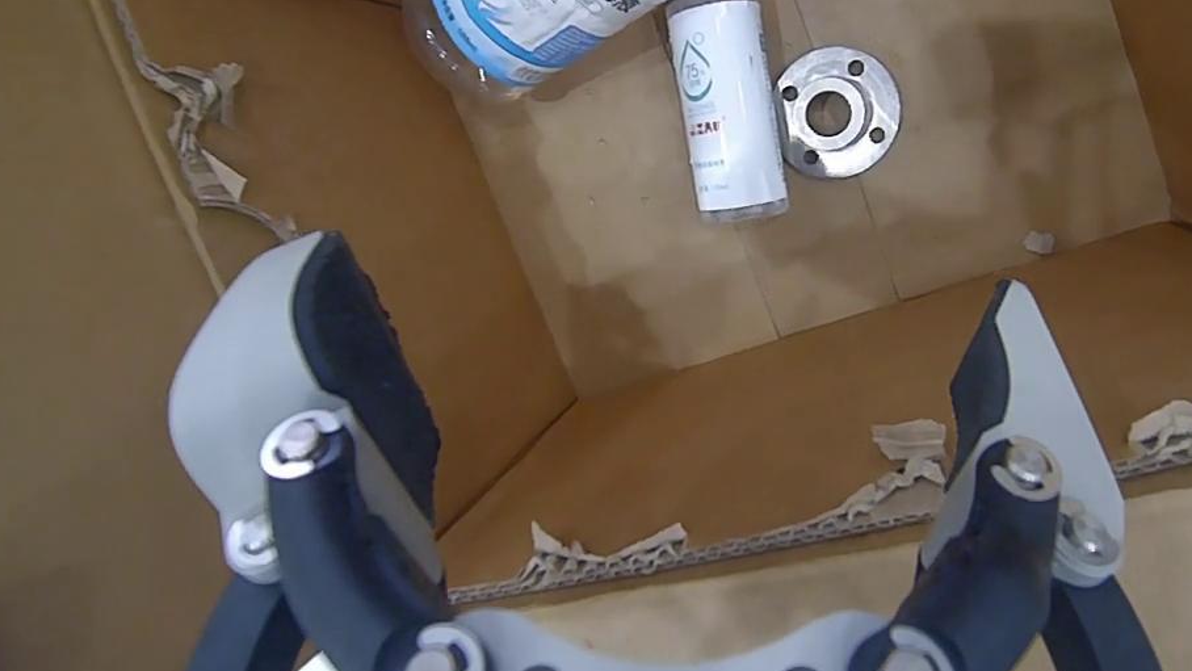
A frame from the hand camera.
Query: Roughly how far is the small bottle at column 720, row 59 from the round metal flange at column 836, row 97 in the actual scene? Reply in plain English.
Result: Measured in 3D, the distance from the small bottle at column 720, row 59 to the round metal flange at column 836, row 97 is 2.3 inches.
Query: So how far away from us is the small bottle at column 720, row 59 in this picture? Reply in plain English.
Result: The small bottle at column 720, row 59 sits 9.7 inches from the camera.
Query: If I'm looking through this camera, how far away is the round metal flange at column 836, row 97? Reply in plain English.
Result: From the viewpoint of this photo, the round metal flange at column 836, row 97 is 10.6 inches away.
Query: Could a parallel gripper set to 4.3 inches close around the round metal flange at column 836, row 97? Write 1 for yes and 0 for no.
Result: 1
